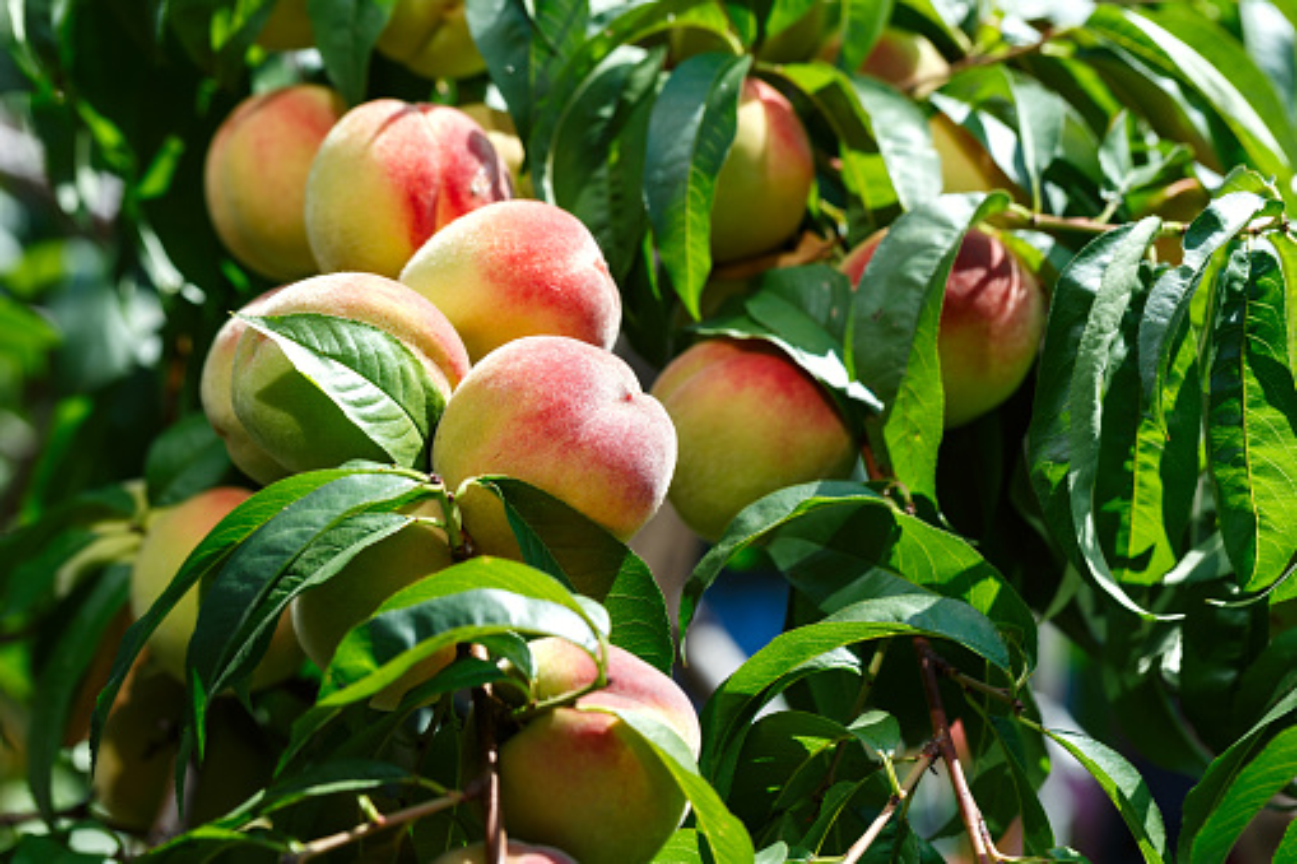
the dark green leaf at (691, 164) depth from viewpoint:
65.5cm
camera-to-surface at (11, 556) distance:
76.4cm
camera range to the fruit on branch at (289, 398):
56.4cm
lens-to-green leaf at (910, 327) distance:
62.2cm
